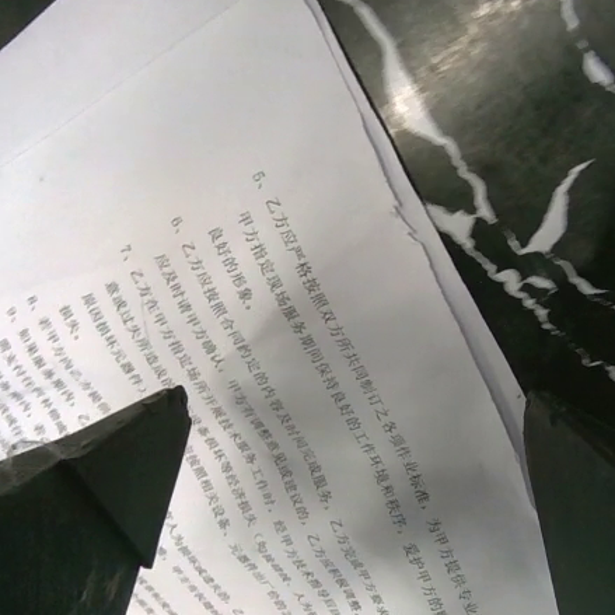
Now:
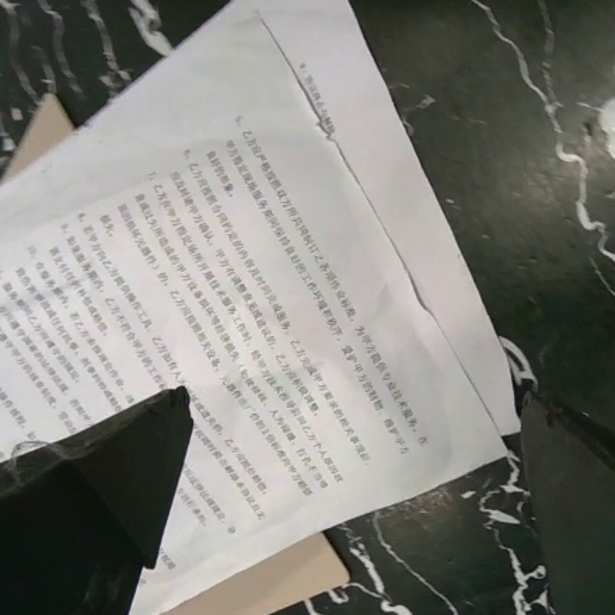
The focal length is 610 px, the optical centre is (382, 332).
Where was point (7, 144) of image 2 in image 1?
out of view
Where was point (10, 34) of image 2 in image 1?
out of view
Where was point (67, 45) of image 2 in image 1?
out of view
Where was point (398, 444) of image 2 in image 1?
hidden
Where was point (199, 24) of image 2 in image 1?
out of view
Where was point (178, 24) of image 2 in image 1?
out of view
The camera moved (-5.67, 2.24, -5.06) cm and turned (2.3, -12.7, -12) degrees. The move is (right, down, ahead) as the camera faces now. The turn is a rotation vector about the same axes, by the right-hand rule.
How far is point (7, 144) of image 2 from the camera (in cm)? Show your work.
Match in image 1: out of view, so can't triangulate
Estimated depth ≈ 36.0 cm
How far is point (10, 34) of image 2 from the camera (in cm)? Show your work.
Match in image 1: out of view, so can't triangulate
Estimated depth ≈ 33.5 cm
